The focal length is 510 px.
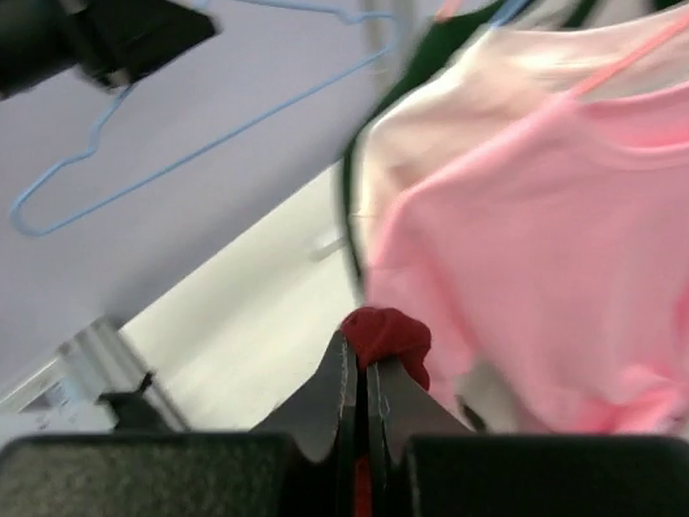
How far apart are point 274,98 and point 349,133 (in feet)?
0.660

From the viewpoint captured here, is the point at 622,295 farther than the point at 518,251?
Yes

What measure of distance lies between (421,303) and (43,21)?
0.286m

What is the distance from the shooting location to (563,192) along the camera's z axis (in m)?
0.276

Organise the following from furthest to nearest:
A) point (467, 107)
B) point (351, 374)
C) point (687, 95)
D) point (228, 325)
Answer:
point (228, 325), point (467, 107), point (687, 95), point (351, 374)

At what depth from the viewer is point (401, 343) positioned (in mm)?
122

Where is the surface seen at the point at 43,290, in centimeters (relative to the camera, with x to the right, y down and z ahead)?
(-44.4, 4.8, 76.5)

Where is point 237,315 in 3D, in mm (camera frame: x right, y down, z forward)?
(-164, 88, 790)

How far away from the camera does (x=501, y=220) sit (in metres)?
0.286

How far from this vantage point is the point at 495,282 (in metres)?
0.321

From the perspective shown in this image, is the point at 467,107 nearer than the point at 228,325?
Yes

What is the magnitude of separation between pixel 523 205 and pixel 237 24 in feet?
2.021

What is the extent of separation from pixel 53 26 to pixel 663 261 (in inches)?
16.51

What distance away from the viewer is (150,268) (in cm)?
87.1

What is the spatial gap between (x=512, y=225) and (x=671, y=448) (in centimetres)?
27.0

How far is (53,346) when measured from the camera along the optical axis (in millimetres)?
824

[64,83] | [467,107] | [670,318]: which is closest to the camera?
[467,107]

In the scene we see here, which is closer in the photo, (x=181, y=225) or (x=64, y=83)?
(x=64, y=83)

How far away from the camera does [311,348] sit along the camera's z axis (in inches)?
28.51

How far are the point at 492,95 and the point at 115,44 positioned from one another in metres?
0.244

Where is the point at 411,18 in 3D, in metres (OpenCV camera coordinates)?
(0.122, -0.434, 0.927)

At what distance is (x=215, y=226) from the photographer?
91.4 centimetres

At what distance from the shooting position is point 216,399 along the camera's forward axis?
0.707 m
